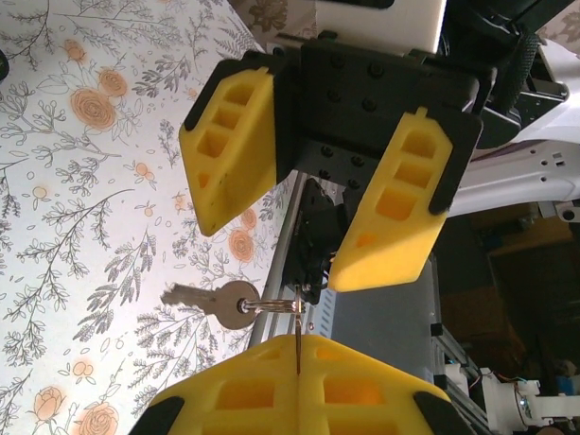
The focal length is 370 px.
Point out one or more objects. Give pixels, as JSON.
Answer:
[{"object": "silver key", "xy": [297, 334]}, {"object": "ring", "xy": [270, 305]}]

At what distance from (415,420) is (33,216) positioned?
0.292m

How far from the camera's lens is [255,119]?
13.8cm

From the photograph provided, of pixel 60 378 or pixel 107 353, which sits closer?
pixel 60 378

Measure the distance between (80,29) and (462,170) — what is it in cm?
37.2

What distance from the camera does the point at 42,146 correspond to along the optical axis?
0.924 ft

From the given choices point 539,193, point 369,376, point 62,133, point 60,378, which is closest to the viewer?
point 369,376

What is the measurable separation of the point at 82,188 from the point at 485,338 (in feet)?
12.050

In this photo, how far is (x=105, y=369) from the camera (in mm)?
270

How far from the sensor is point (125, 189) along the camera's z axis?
32.8 cm

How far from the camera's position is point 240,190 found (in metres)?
0.146

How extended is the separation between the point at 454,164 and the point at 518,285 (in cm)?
486.1

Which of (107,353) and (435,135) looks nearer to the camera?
(435,135)

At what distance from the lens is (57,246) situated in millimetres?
269

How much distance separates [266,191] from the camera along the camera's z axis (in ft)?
0.561

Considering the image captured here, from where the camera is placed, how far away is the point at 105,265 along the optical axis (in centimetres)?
29.4

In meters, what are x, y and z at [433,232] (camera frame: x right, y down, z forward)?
(0.043, 0.004, 0.109)

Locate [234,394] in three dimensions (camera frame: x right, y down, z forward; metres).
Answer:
(-0.011, 0.035, 0.072)
